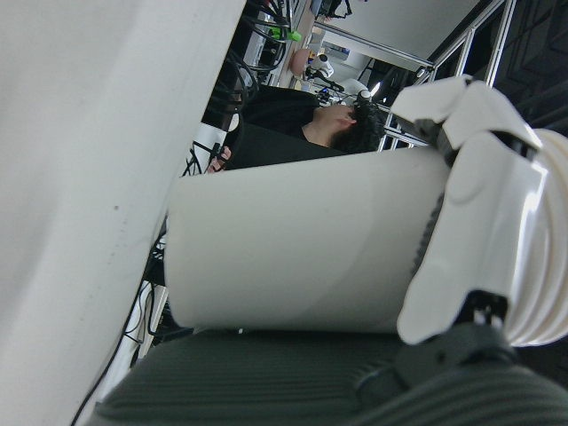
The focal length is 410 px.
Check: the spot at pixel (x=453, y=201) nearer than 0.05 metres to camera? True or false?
False.
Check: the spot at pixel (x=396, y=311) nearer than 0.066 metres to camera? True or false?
False.
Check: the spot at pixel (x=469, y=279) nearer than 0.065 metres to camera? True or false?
False.
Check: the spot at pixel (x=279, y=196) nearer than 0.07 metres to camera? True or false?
False.
